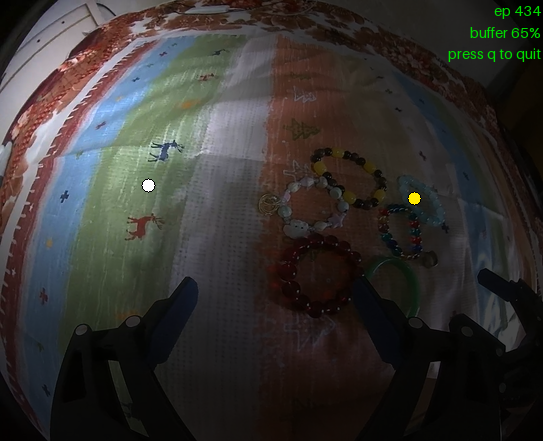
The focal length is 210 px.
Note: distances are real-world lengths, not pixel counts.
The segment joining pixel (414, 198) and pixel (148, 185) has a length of 29 cm.
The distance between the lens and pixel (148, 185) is 16 cm.
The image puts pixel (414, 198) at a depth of 21 cm.
